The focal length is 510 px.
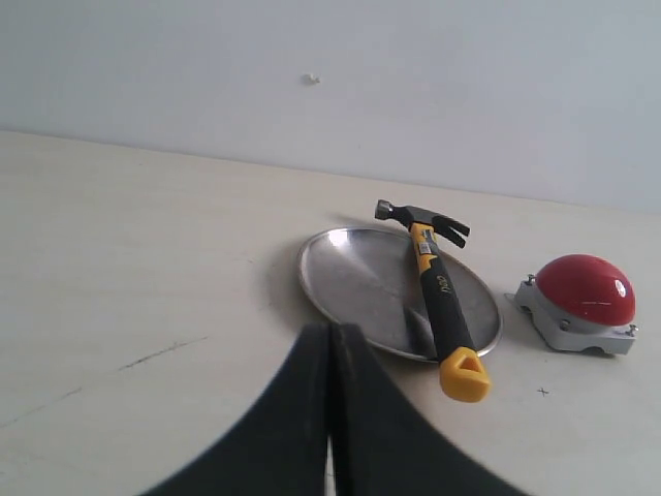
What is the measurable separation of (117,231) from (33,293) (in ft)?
0.355

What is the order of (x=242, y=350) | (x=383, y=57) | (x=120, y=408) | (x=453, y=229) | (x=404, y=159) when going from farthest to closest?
(x=404, y=159)
(x=383, y=57)
(x=453, y=229)
(x=242, y=350)
(x=120, y=408)

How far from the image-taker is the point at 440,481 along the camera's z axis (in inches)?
2.40

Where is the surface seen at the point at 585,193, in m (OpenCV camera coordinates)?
(0.426, -0.052, 0.851)

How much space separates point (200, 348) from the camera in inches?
15.10

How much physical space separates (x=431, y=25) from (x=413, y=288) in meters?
0.345

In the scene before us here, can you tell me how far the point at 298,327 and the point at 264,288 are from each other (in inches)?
2.16

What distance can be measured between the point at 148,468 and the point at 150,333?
0.111 meters

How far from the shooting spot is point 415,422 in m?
0.077

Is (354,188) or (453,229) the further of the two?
(354,188)

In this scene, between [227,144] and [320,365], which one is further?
[227,144]

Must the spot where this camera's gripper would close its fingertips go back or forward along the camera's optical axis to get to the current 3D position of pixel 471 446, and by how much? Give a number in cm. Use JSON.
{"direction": "forward", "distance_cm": 24.4}

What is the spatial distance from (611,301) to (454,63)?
36.1cm

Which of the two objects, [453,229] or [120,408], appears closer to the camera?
[120,408]

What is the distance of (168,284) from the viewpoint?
1.438 feet

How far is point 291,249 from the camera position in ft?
1.742

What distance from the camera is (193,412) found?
0.334m

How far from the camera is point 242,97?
649mm

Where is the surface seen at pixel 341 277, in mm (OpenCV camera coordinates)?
(12, 51, 499)

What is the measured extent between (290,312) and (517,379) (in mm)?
203

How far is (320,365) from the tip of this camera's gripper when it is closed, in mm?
26

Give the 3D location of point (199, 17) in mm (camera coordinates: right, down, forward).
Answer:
(-148, -238, 587)

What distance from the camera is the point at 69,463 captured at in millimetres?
288

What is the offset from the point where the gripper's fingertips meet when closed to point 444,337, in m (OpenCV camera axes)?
(0.088, 0.055, 0.276)

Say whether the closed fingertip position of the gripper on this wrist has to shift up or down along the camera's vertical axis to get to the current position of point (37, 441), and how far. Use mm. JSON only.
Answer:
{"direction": "down", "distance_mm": 92}

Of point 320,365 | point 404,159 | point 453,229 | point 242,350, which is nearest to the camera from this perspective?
point 320,365

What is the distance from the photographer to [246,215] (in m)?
0.570
